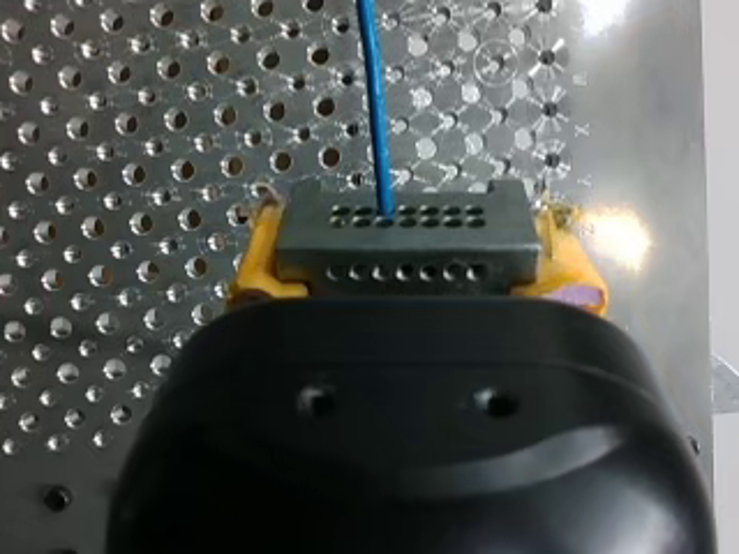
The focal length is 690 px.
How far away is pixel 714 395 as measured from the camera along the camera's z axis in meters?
0.308

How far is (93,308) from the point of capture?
29.5 centimetres

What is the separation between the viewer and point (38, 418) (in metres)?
0.302

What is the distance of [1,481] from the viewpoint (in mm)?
305

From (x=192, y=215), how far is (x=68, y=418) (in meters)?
0.104

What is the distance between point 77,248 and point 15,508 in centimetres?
11.9

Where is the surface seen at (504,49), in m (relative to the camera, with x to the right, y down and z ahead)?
(0.054, -0.091, 0.277)

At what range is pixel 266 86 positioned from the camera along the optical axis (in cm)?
28.1

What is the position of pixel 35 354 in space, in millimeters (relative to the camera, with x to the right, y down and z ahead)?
(-142, 33, 298)

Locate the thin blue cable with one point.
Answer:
[372,105]

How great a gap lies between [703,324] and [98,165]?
26.0 centimetres

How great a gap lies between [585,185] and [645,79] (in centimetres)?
4.8

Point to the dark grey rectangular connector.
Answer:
(407,243)

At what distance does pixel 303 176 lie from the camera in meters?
0.286

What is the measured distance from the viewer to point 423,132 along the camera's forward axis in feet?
0.924

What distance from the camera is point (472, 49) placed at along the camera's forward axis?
0.911 feet
